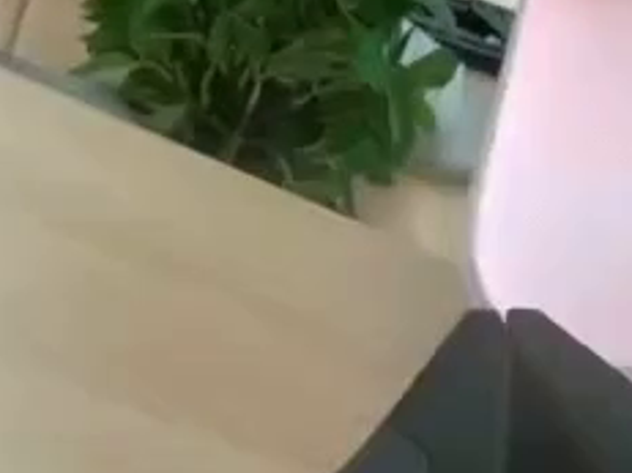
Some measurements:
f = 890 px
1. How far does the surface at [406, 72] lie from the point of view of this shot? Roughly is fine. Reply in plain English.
As far as I can tell, the surface at [406, 72] is 506 millimeters from the camera.
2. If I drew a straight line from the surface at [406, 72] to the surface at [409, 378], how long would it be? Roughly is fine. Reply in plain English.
The Euclidean distance from the surface at [406, 72] to the surface at [409, 378] measures 216 millimeters.
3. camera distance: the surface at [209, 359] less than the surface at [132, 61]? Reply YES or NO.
YES
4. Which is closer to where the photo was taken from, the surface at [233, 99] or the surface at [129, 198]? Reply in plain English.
Looking at the surface at [233, 99] and the surface at [129, 198], the camera sits closer to the surface at [129, 198].
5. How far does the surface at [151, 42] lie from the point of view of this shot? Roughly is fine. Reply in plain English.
The camera is separated from the surface at [151, 42] by 462 millimeters.
